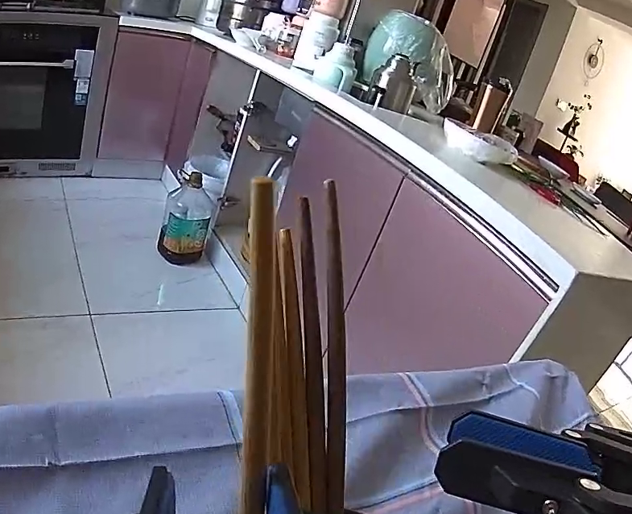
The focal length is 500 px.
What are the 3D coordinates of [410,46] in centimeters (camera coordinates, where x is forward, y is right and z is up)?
(153.4, 33.4, 70.6)

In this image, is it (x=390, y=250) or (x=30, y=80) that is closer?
(x=390, y=250)

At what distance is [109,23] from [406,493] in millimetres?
2118

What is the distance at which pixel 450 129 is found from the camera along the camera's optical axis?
1132mm

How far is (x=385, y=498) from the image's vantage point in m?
0.307

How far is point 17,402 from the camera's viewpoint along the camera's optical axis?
102.6 centimetres

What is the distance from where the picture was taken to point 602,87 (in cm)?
416.6

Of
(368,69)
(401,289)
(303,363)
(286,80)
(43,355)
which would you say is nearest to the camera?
(303,363)

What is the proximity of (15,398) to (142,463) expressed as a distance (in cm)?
103.1

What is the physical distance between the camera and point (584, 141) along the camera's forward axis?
175.04 inches

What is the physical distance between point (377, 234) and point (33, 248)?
4.004 feet

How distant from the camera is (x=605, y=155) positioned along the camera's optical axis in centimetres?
430.5

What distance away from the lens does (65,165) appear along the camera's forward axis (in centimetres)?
208.4

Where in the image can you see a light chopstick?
(256, 397)

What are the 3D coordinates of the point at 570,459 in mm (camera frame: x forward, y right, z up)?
(154, 97, -67)

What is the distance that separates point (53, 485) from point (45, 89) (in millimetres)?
2091

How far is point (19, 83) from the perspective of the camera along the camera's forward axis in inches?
69.43

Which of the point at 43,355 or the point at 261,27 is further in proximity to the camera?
the point at 261,27
